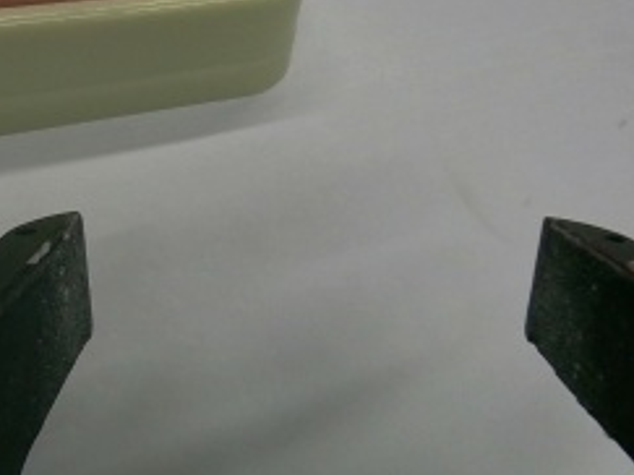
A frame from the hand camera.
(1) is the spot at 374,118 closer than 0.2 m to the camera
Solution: yep
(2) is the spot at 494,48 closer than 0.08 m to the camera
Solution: nope
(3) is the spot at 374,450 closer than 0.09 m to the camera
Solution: nope
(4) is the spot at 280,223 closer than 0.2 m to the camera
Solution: yep
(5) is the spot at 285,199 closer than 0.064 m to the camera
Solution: nope
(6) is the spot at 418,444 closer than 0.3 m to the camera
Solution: yep
